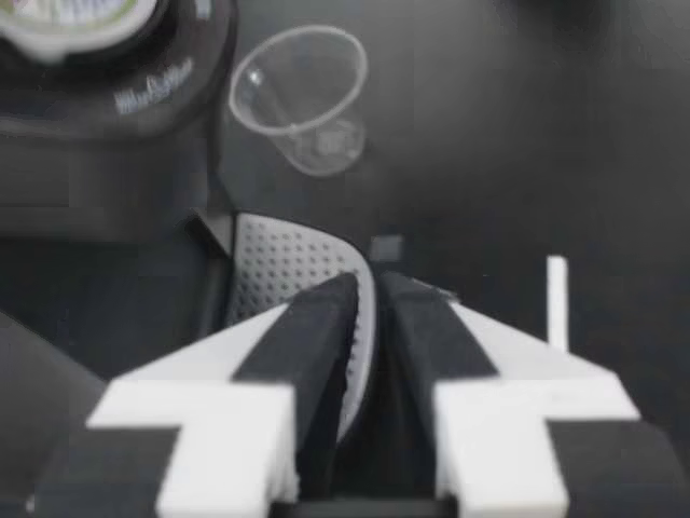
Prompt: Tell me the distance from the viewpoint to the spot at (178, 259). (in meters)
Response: 0.414 meters

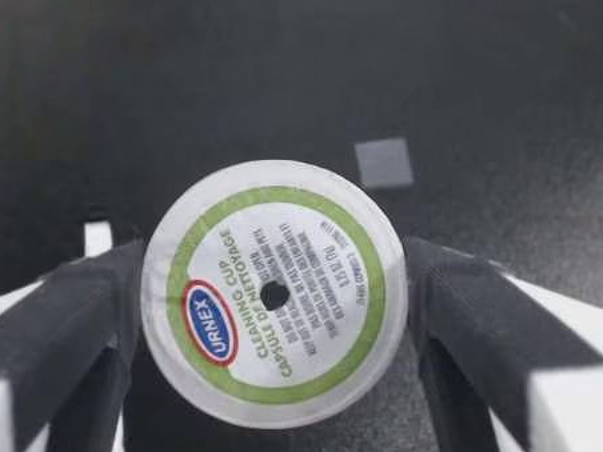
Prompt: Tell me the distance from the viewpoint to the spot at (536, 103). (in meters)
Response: 0.322 meters

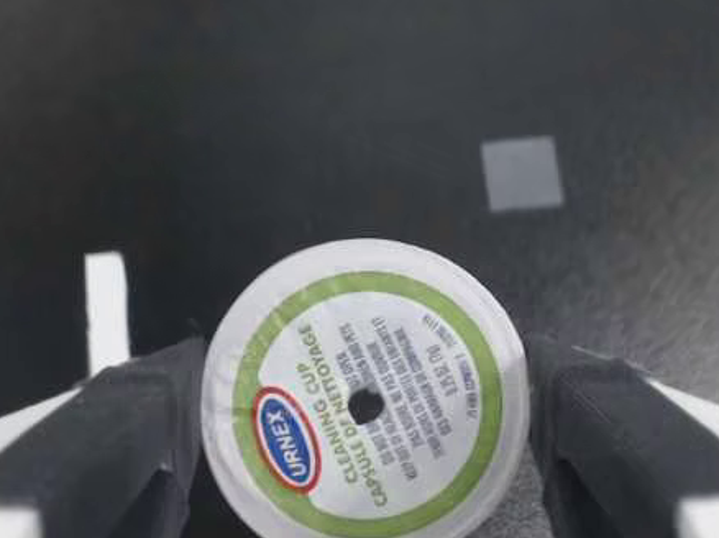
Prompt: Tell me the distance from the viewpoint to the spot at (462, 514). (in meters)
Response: 0.125 meters

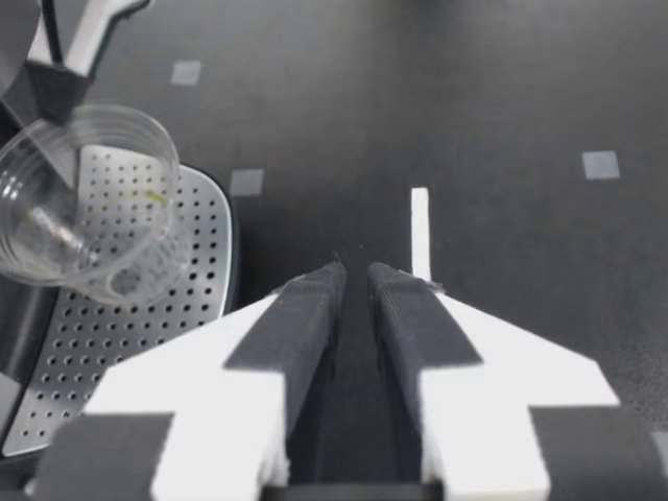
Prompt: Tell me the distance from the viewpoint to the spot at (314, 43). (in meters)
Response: 0.482 meters

